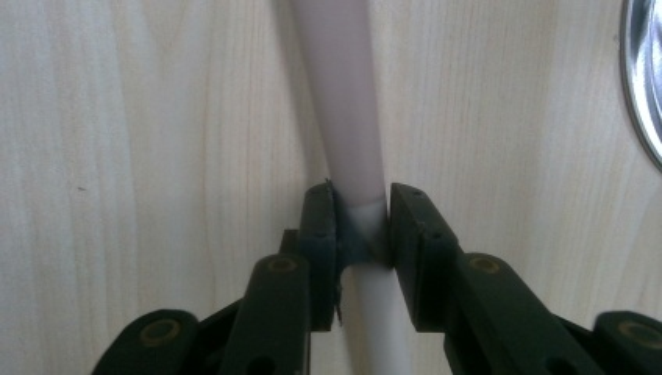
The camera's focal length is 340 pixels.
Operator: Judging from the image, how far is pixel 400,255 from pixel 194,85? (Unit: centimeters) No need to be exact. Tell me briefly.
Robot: The direct distance between pixel 400,255 and pixel 194,85 works out to 8cm.
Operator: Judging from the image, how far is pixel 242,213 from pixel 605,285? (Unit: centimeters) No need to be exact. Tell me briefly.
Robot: The direct distance between pixel 242,213 and pixel 605,285 works out to 16cm.
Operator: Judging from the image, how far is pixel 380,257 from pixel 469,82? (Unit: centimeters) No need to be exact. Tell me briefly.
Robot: The direct distance between pixel 380,257 and pixel 469,82 works out to 7cm.
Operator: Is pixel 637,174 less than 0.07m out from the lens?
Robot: No
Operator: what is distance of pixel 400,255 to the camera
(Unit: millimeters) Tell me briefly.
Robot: Pixel 400,255 appears at a camera distance of 88mm.
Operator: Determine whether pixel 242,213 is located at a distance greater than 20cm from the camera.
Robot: No
